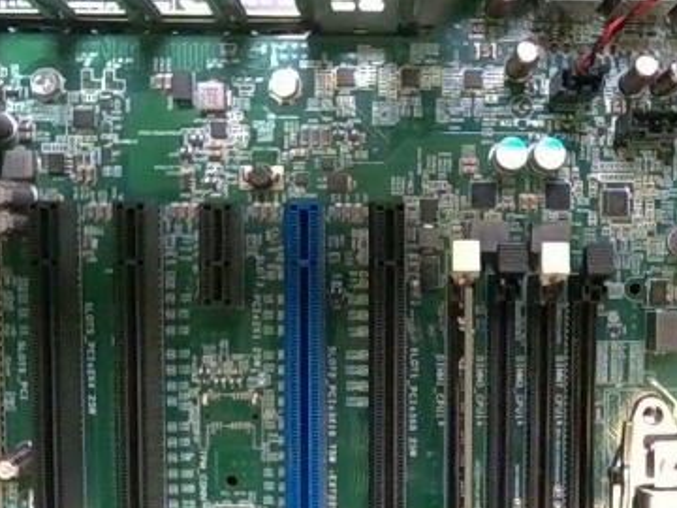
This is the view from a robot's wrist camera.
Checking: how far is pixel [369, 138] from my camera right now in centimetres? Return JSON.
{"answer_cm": 19.0}
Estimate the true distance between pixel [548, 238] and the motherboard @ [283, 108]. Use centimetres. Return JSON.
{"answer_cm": 7.4}
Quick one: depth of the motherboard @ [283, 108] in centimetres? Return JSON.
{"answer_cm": 19.2}
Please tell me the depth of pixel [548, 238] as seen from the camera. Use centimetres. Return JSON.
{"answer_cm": 18.2}
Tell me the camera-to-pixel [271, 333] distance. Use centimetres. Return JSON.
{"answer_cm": 18.9}
